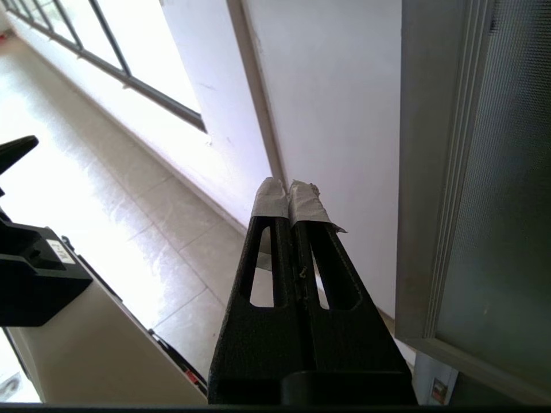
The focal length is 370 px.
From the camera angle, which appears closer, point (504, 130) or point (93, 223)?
point (504, 130)

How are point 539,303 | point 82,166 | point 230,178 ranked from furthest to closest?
point 82,166
point 230,178
point 539,303

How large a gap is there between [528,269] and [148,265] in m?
1.714

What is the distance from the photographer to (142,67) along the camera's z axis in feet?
5.953

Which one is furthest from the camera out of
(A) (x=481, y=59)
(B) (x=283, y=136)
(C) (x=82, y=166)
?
(C) (x=82, y=166)

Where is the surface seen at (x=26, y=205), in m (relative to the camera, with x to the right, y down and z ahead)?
(-1.629, -0.009, 2.323)

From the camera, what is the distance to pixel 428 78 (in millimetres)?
155

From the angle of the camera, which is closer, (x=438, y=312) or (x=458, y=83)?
(x=458, y=83)

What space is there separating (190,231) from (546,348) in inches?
67.34

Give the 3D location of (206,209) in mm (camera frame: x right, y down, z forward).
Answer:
(-361, 17, 1922)

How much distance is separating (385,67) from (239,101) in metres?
0.499

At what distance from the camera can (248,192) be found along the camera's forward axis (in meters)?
1.387

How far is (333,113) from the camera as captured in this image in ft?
2.610

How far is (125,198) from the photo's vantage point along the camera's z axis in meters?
2.139

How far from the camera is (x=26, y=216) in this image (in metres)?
2.230

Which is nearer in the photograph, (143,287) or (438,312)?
(438,312)

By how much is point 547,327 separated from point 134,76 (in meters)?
2.165

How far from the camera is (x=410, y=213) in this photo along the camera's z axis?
216 mm

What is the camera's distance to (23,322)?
230mm

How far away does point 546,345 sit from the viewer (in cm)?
23.2

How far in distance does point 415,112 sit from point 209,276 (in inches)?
59.95

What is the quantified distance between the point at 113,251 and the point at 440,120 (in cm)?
192.7

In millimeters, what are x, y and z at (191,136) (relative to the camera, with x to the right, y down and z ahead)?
(-357, -295, 1551)
